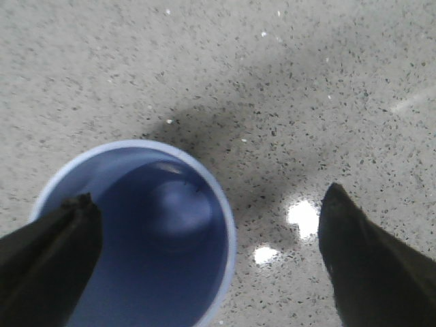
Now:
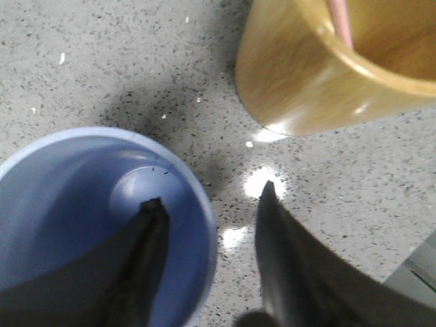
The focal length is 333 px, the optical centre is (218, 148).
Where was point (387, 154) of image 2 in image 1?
out of view
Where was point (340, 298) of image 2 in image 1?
on the gripper
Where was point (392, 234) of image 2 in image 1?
out of view
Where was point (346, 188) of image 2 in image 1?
out of view
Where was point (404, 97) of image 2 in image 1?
out of view
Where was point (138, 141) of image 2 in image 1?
moved
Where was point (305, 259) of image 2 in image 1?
on the gripper
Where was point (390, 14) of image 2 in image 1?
out of view
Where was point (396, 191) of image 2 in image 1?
out of view
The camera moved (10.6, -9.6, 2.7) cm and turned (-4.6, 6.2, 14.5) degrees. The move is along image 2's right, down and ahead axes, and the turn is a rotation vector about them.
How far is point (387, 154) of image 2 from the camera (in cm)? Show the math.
Match in image 1: out of view, so can't triangulate
Depth ≈ 21.4 cm
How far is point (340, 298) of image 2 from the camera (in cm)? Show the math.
Match in image 1: it moves with the camera, so can't triangulate
Depth ≈ 6.6 cm
